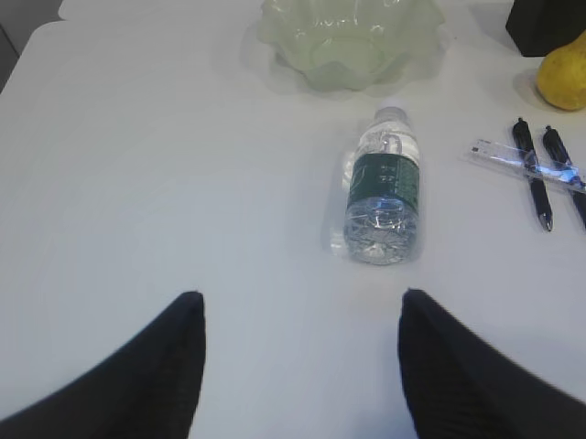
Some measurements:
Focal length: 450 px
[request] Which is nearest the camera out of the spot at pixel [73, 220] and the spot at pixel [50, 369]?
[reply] The spot at pixel [50, 369].
